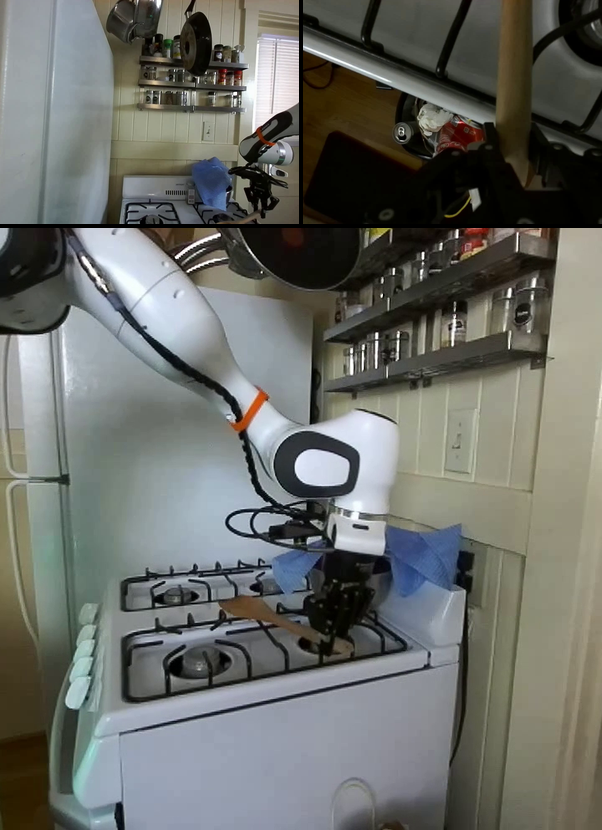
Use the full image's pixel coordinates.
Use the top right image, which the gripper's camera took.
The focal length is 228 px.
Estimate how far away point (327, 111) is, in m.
1.286
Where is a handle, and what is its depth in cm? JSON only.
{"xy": [514, 78], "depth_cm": 15.1}
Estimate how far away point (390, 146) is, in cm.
130.7
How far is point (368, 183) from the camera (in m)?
1.350
